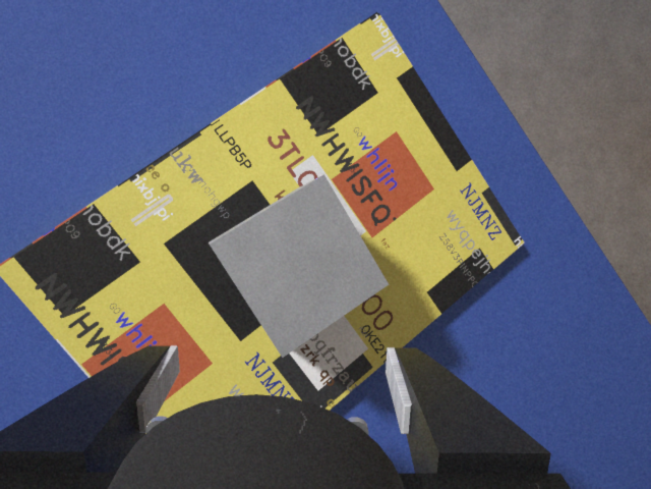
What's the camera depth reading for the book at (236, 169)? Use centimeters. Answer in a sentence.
I'd say 23.7 cm.
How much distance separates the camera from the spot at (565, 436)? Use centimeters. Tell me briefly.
Close to 30.0 cm.
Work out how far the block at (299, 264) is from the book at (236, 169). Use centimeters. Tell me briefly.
Somewhere around 7.3 cm.
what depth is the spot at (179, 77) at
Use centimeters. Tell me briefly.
Looks like 23.9 cm.
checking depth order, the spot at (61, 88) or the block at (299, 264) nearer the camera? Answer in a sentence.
The block at (299, 264) is the nearer one.
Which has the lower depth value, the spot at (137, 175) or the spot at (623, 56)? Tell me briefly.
The spot at (137, 175).
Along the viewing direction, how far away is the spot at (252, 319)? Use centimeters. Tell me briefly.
Around 24.1 cm.
